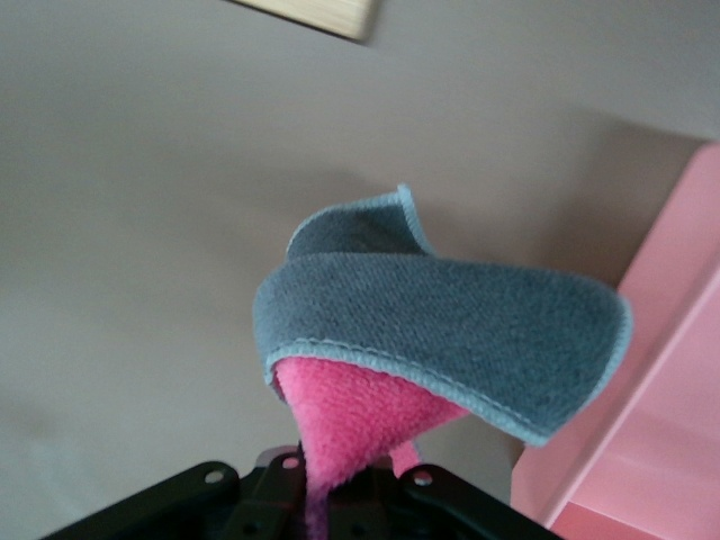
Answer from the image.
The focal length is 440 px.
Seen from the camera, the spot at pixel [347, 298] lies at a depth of 0.13 m.
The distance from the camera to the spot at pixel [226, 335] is 0.40 m.
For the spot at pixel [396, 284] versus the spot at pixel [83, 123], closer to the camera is the spot at pixel [396, 284].
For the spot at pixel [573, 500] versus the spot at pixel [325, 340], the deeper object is the spot at pixel [573, 500].
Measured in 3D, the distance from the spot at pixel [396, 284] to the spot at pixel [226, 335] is 0.31 m.
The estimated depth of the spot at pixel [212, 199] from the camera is 0.35 m.
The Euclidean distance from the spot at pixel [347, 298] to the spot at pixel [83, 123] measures 0.34 m.
